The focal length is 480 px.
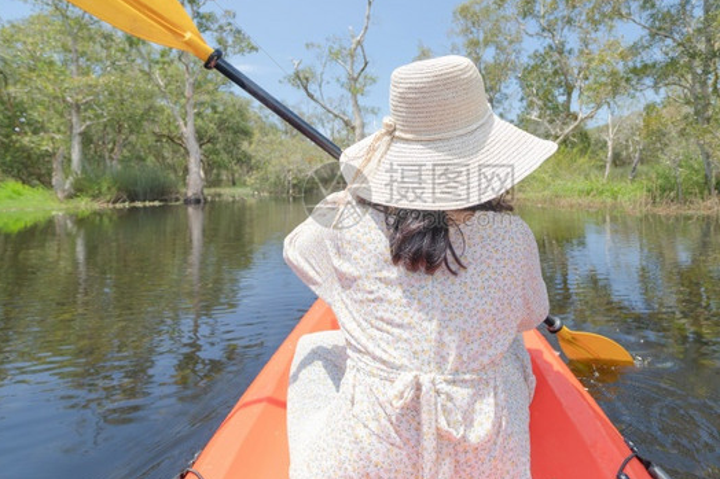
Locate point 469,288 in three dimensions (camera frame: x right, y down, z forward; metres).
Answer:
(0.26, 0.11, 1.10)

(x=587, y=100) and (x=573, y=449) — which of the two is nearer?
(x=573, y=449)

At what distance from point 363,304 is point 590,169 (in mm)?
19653

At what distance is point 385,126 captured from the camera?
4.28 ft

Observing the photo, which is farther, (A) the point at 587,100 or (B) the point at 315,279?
(A) the point at 587,100

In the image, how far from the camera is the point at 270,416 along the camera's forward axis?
175 centimetres

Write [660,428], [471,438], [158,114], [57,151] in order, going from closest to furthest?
[471,438], [660,428], [57,151], [158,114]

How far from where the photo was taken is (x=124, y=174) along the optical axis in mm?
19873

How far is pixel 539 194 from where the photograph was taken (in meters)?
16.4

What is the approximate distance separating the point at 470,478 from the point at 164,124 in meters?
27.2

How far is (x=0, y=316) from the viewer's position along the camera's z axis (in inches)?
188

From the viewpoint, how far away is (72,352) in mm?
3874

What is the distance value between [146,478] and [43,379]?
153cm

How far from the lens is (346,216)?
1.23 meters

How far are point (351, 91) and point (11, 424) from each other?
15.6m

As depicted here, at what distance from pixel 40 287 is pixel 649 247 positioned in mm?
8429

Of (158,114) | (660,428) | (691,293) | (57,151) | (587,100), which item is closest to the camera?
(660,428)

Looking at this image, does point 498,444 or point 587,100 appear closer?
point 498,444

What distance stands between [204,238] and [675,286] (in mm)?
8306

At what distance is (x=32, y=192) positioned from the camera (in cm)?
1945

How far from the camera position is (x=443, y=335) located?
3.57 ft

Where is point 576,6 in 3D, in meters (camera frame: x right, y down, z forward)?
(8.33, -8.96, 16.97)

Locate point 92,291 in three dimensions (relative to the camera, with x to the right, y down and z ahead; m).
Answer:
(-2.83, 0.53, 5.60)
